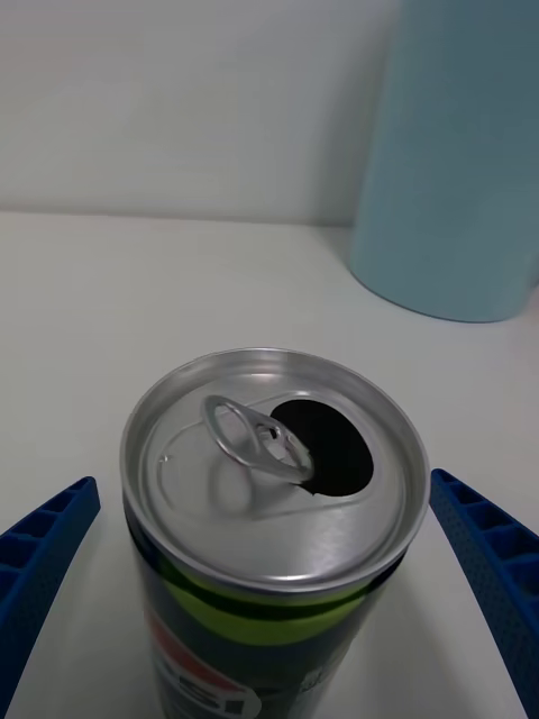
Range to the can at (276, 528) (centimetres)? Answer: About 6.7 cm.
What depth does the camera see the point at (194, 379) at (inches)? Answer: 3.5 in.
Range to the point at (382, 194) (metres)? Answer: The camera is 0.307 m from the point at (382, 194).
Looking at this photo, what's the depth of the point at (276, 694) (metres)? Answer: 0.083 m from the camera.
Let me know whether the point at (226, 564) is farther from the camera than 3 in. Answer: No.
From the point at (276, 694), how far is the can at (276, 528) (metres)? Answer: Straight line: 0.041 m.
